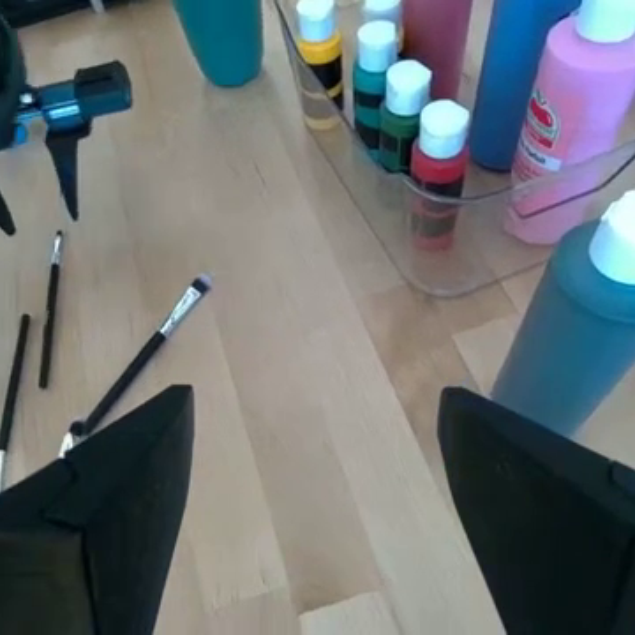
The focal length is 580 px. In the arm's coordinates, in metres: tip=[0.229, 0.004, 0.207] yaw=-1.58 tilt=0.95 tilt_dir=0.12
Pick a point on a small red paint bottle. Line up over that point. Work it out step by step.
Small red paint bottle: pixel (438, 166)
Spot straight below the gripper: (361, 588)
Error right in the picture ~ 0.065 m
Error up in the picture ~ 0.217 m
Picture right, in the arm's axes = (cos(yaw), sin(yaw)) = (cos(-1.58), sin(-1.58)) = (-0.009, -1.000)
Picture up, in the arm's axes = (-sin(yaw), cos(yaw)) = (1.000, -0.009)
Move = error right * picture right + error up * picture up = 0.065 * (-0.009, -1.000) + 0.217 * (1.000, -0.009) = (0.216, -0.067) m
Goal = tip + move = (0.229, 0.004) + (0.216, -0.067) = (0.445, -0.063) m
Length of the move = sqrt(0.216**2 + (-0.067)**2) = 0.226 m
Lined up before moving (within 0.02 m)? 0.226 >= 0.02, so no
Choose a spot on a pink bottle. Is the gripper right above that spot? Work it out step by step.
Pink bottle: pixel (598, 52)
Spot straight below the gripper: (361, 588)
Error right in the picture ~ 0.136 m
Error up in the picture ~ 0.214 m
Picture right, in the arm's axes = (cos(yaw), sin(yaw)) = (cos(-1.58), sin(-1.58)) = (-0.009, -1.000)
Picture up, in the arm's axes = (-sin(yaw), cos(yaw)) = (1.000, -0.009)
Move = error right * picture right + error up * picture up = 0.136 * (-0.009, -1.000) + 0.214 * (1.000, -0.009) = (0.213, -0.138) m
Goal = tip + move = (0.229, 0.004) + (0.213, -0.138) = (0.442, -0.134) m
Length of the move = sqrt(0.213**2 + (-0.138)**2) = 0.254 m
Lined up (within 0.02 m)? 0.254 >= 0.02, so no
